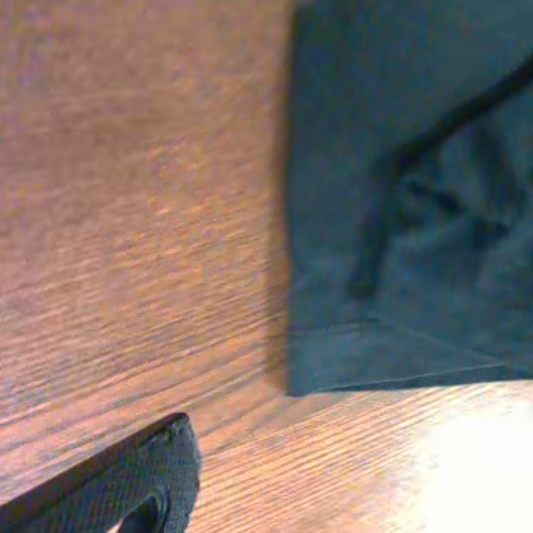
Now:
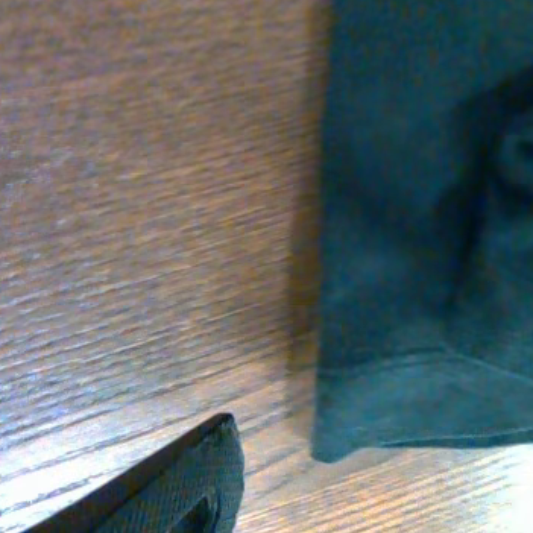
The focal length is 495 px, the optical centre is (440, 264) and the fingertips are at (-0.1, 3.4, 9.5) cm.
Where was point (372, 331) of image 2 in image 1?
[323, 309]
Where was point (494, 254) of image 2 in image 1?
[399, 254]
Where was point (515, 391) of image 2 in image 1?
[423, 348]
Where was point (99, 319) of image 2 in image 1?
[140, 307]
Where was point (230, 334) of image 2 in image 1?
[227, 315]
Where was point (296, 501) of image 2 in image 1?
[275, 435]
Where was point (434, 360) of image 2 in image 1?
[365, 327]
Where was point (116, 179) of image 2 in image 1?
[153, 214]
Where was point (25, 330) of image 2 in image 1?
[90, 315]
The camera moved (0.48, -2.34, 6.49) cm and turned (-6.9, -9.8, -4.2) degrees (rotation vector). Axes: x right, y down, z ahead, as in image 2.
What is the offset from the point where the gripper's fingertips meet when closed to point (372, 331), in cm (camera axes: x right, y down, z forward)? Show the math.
Match in image 1: (323, 309)
Lens distortion: small
Without the rotation = (323, 309) rotated by (6.9, 9.8, 4.2) degrees = (409, 243)
Shift in y = 243 - 331 = -88 px
Pixels from centre = 243 - 264 = -21 px
Depth = (focal length * move down - pixels from centre * move ahead) / shift = (495 * (-2.34) - (-21) * 6.49) / (-88) = (-1158.3 - (-136.29)) / (-88) = -1022.01 / (-88) = 11.6 cm
Right of the camera = (x - centre x) * depth / focal length = (372 - 440) * 11.6 / 495 = -1.6 cm
Down from the camera = (y - centre y) * depth / focal length = (331 - 264) * 11.6 / 495 = 1.6 cm
Offset = (right, down, depth) - fingertips = (-1.6, 1.6, 11.6) - (-0.1, 3.4, 9.5) = (-1.5, -1.8, 2.1) cm
If I closed now, would that point be between the fingertips? no
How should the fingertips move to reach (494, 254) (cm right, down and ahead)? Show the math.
Match in image 1: (399, 254)
Lens distortion: small
Without the rotation = (399, 254) rotated by (6.9, 9.8, 4.2) degrees = (487, 194)
Shift in y = 194 - 254 = -60 px
Pixels from centre = 194 - 264 = -70 px
Depth = (focal length * move down - pixels from centre * move ahead) / shift = (495 * (-2.34) - (-70) * 6.49) / (-60) = (-1158.3 - (-454.3)) / (-60) = -704 / (-60) = 11.7 cm
Right of the camera = (x - centre x) * depth / focal length = (494 - 440) * 11.7 / 495 = 1.3 cm
Down from the camera = (y - centre y) * depth / focal length = (254 - 264) * 11.7 / 495 = -0.2 cm
Offset = (right, down, depth) - fingertips = (1.3, -0.2, 11.7) - (-0.1, 3.4, 9.5) = (1.4, -3.6, 2.2) cm
If I closed now, would that point be between the fingertips? no
